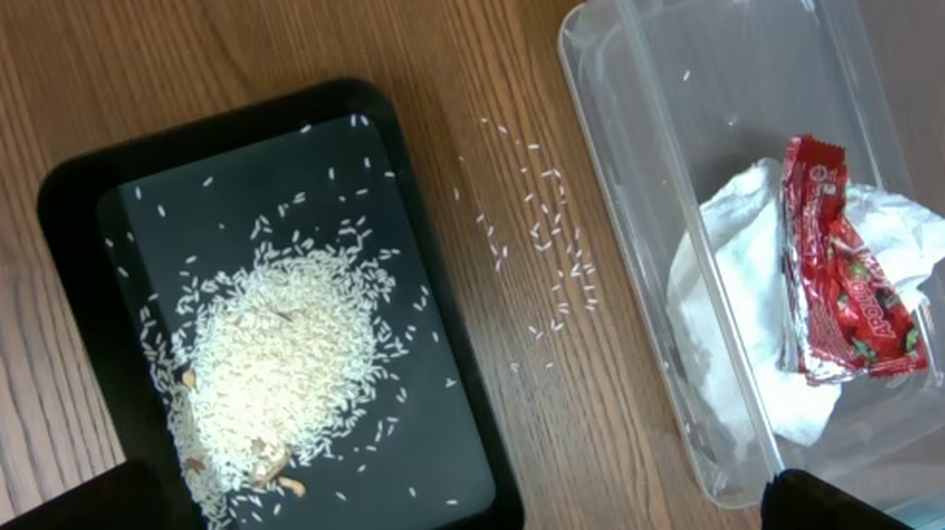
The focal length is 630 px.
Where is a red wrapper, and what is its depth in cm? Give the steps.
Pixel: (853, 333)
Endpoints: (831, 147), (857, 376)
Size in pixels = √((857 − 831)² + (376 − 147)²) = 230 px
Actual size ≈ 12.2 cm
Distance from the camera = focal length × actual size / size in pixels = 630 × 12.2 / 230 = 33.4 cm
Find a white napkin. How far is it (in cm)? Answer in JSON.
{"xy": [913, 237], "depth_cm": 34.4}
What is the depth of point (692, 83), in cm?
38.0
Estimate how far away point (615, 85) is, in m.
0.37
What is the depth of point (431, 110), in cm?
36.8
